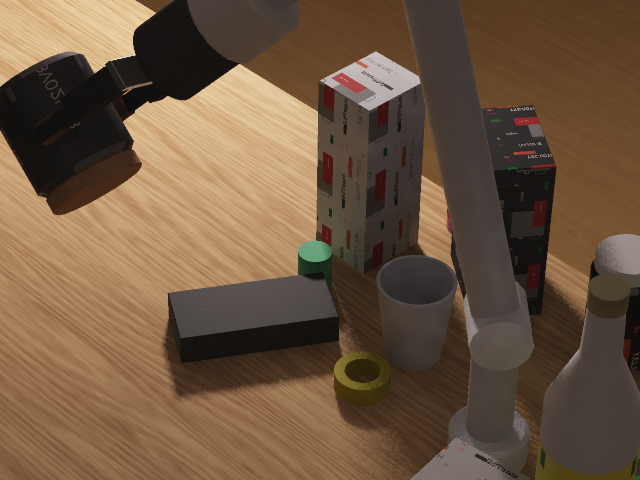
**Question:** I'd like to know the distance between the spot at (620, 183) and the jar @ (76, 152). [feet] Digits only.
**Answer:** 6.1

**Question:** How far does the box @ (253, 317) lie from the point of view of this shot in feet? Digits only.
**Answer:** 6.1

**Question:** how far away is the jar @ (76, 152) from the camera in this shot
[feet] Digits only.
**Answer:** 5.0

